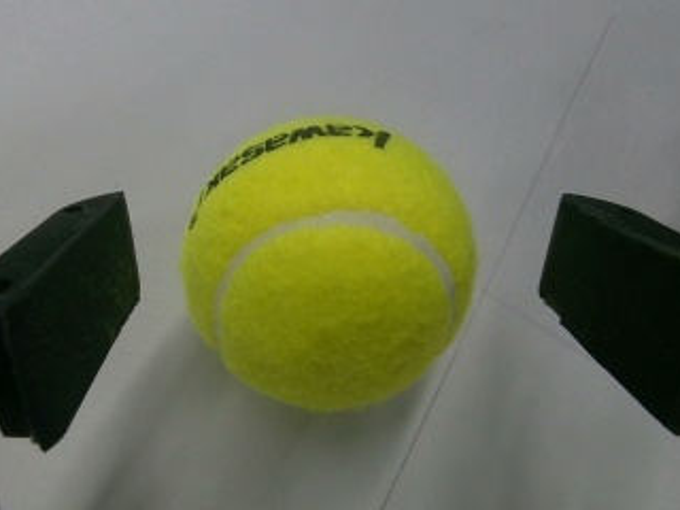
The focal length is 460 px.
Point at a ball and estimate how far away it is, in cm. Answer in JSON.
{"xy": [334, 260], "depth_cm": 7.8}
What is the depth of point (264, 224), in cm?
8.1
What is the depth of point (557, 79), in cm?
21.0
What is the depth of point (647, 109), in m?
0.211
